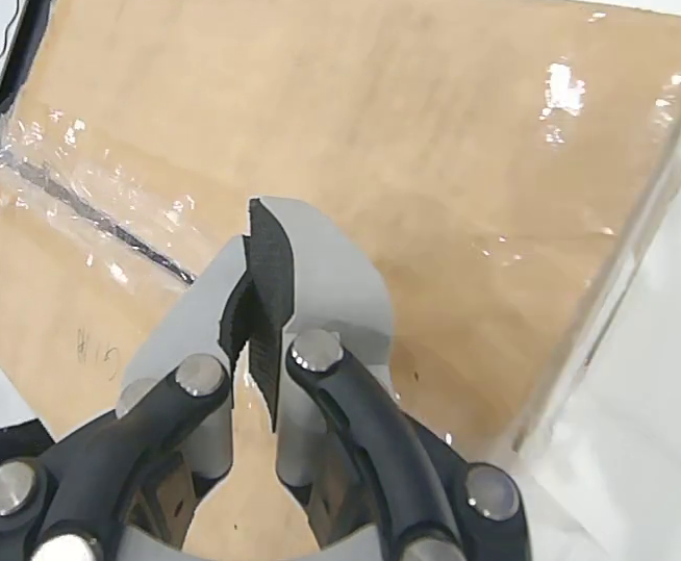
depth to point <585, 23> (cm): 12.4
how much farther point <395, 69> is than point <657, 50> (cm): 3.3
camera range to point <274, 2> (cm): 17.2
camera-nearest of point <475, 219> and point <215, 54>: point <475, 219>
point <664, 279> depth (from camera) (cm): 26.4
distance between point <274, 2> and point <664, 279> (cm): 22.5
